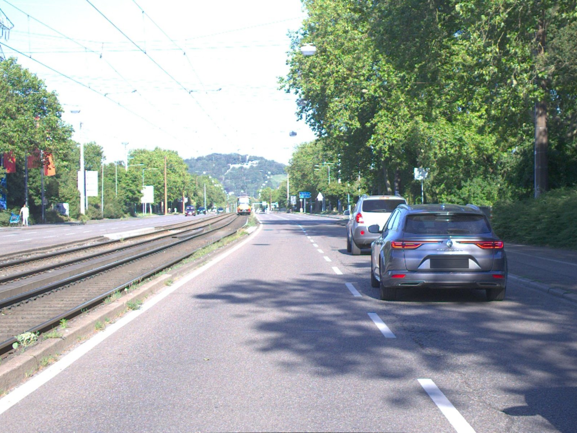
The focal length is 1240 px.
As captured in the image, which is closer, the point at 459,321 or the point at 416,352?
the point at 416,352

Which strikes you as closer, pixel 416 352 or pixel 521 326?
pixel 416 352

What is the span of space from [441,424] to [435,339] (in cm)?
511

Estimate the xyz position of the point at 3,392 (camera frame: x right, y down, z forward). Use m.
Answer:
(-2.15, 1.31, 9.33)

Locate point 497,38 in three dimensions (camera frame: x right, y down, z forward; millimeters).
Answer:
(5790, -4880, 34089)

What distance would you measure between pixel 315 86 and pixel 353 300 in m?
58.7

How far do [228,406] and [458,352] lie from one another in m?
3.83

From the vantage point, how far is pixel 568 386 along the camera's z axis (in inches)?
398

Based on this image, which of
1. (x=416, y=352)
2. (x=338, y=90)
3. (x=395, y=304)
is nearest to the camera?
(x=416, y=352)

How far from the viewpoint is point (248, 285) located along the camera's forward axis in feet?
71.7

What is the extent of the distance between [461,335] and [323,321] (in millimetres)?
2153

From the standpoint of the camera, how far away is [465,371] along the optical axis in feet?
35.9

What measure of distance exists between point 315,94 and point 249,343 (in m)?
64.9

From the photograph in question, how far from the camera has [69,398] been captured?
9.45 metres

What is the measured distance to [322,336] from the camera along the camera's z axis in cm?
1369

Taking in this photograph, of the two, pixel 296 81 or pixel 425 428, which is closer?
pixel 425 428

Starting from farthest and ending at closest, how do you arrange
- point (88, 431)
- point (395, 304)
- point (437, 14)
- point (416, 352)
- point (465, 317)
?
point (437, 14), point (395, 304), point (465, 317), point (416, 352), point (88, 431)

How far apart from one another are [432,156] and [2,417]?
2680 inches

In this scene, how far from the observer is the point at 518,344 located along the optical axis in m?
13.0

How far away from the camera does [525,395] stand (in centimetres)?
966

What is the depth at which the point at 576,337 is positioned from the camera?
13678mm

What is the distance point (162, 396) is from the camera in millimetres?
9612

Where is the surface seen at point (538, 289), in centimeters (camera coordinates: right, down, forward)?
(433, 125, 2133)
